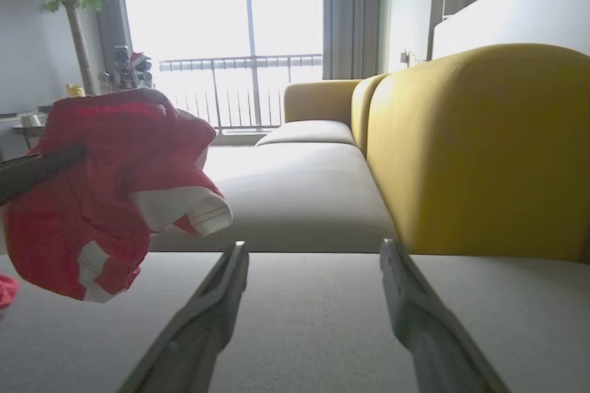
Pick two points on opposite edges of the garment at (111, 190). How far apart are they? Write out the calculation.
Real span ≈ 14.6 cm
Edges: (92, 96), (130, 284)
Apparent span = √((130 - 92)² + (284 - 96)²) = 192 px
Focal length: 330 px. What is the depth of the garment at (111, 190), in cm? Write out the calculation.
Distance from the camera = focal length × real span / apparent span = 330 × 14.6 / 192 = 25.1 cm
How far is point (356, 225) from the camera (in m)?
0.69
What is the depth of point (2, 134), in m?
2.11
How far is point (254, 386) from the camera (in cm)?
27.0
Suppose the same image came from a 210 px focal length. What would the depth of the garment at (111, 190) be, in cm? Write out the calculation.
Distance from the camera = focal length × real span / apparent span = 210 × 14.6 / 192 = 16.0 cm
